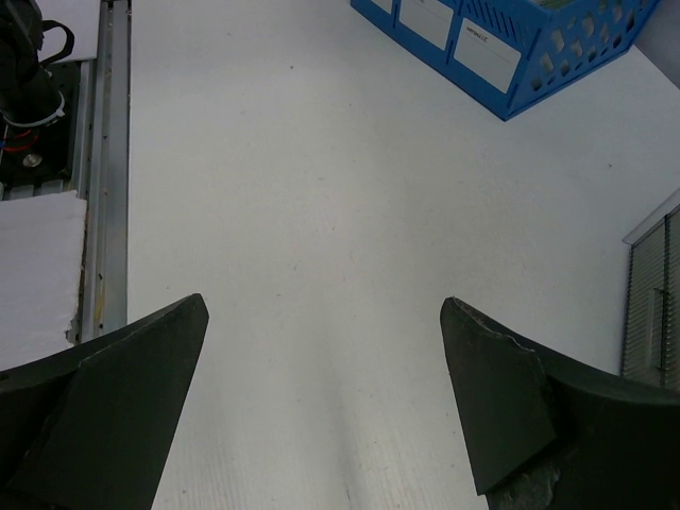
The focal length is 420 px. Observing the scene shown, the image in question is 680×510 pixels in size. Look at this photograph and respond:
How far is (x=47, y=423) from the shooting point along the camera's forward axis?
0.070 metres

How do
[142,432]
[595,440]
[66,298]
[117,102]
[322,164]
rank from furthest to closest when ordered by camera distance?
[117,102]
[322,164]
[66,298]
[142,432]
[595,440]

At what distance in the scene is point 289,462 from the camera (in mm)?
310

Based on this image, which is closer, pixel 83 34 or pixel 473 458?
pixel 473 458

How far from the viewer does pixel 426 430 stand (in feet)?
1.061

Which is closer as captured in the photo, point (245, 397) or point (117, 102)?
point (245, 397)

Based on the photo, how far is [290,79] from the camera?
1.768ft

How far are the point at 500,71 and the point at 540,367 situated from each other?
0.474 meters

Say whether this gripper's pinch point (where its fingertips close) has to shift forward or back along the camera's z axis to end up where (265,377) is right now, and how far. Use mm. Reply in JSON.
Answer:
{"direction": "forward", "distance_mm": 192}

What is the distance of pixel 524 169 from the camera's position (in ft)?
1.529

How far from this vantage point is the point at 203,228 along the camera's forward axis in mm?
416

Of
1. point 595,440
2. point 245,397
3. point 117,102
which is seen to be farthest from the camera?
point 117,102

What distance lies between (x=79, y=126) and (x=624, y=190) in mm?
628

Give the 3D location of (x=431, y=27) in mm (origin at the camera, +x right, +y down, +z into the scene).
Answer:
(115, -294, 518)

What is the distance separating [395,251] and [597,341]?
196 millimetres

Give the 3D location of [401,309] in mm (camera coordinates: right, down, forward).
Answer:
(55, 44, 376)

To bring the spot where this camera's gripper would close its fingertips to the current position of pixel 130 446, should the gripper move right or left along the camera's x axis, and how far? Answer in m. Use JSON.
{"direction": "left", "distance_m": 0.044}

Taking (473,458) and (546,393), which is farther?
(473,458)

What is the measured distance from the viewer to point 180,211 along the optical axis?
0.427m

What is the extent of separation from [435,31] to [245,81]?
0.248m

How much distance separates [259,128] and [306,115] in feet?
0.194

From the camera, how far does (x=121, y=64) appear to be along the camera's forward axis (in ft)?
1.847

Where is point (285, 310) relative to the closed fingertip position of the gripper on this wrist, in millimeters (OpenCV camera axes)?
(-43, 28, 223)

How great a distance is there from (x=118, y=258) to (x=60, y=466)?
370 mm

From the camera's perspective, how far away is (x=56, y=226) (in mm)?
413

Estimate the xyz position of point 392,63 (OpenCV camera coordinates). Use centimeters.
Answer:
(7.1, -26.8, 56.1)

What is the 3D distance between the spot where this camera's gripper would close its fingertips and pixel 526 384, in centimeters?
8.0
